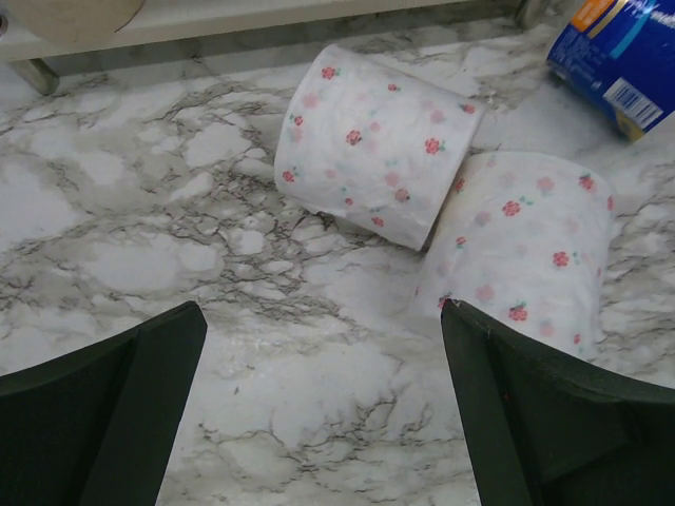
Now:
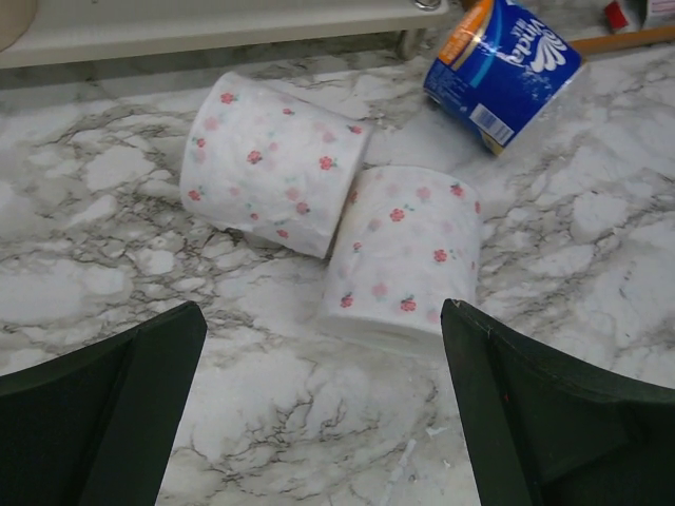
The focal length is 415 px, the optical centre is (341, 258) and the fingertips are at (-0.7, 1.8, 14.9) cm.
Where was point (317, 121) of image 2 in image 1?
[425, 99]
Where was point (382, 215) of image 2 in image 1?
[493, 208]
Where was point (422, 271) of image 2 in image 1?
[538, 276]
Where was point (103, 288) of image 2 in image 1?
[197, 264]
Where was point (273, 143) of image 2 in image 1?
[375, 123]
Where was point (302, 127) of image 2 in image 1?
[408, 104]
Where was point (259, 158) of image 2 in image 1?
[359, 139]
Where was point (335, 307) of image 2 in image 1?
[432, 307]
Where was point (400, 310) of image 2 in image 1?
[508, 318]
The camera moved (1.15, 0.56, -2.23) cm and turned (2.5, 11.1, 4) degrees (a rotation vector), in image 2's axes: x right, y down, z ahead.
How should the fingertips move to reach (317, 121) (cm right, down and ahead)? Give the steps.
In image 1: (425, 99)
Lens distortion: small
Without the rotation = (425, 99) rotated by (-2.5, -11.1, -4) degrees = (333, 119)
Shift in x = 333 − 317 = 16 px
Pixels from centre = 333 − 341 = -8 px
Depth = (focal length × move right − pixels from centre × move ahead) / shift = (415 × 1.15 − (-8) × (-2.23)) / 16 = (477.25 − 17.84) / 16 = 459.41 / 16 = 28.7 cm
Right of the camera = (x − centre x) × depth / focal length = (317 − 341) × 28.7 / 415 = -1.7 cm
Down from the camera = (y − centre y) × depth / focal length = (121 − 258) × 28.7 / 415 = -9.5 cm
From the fingertips = (right, down, depth) − fingertips = (-1.7, -9.5, 28.7) − (-0.7, 1.8, 14.9) = (-1.0, -11.3, 13.8) cm
Between the fingers? no
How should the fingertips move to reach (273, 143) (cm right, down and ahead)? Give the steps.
In image 1: (375, 123)
Lens distortion: small
Without the rotation = (375, 123) rotated by (-2.5, -11.1, -4) degrees = (286, 143)
Shift in x = 286 − 273 = 13 px
Pixels from centre = 286 − 341 = -55 px
Depth = (focal length × move right − pixels from centre × move ahead) / shift = (415 × 1.15 − (-55) × (-2.23)) / 13 = (477.25 − 122.65) / 13 = 354.6 / 13 = 27.3 cm
Right of the camera = (x − centre x) × depth / focal length = (273 − 341) × 27.3 / 415 = -4.5 cm
Down from the camera = (y − centre y) × depth / focal length = (143 − 258) × 27.3 / 415 = -7.6 cm
From the fingertips = (right, down, depth) − fingertips = (-4.5, -7.6, 27.3) − (-0.7, 1.8, 14.9) = (-3.8, -9.4, 12.4) cm
Between the fingers? no
